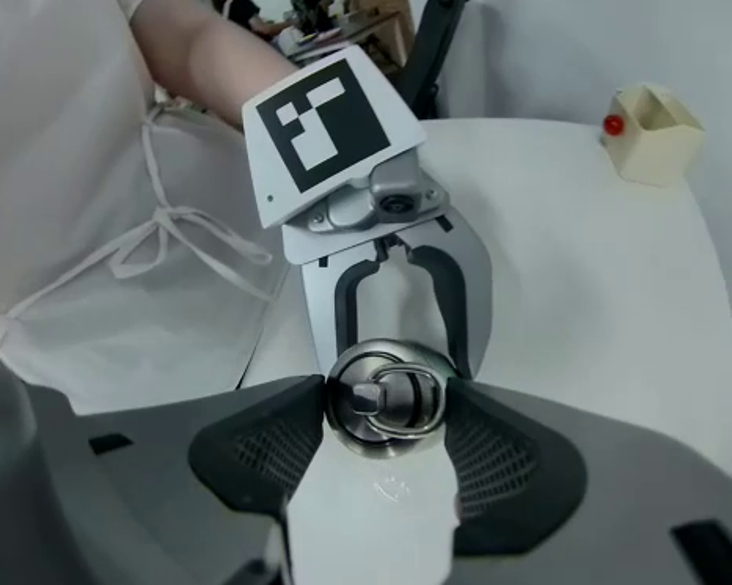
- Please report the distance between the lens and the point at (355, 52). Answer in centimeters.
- 8.9 cm.
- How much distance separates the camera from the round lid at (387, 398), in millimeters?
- 91 mm.
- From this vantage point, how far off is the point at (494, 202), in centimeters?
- 27.0 cm.
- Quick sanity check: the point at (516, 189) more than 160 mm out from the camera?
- Yep.
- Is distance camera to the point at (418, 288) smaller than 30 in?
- Yep.
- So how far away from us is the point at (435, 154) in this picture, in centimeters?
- 33.9 cm.
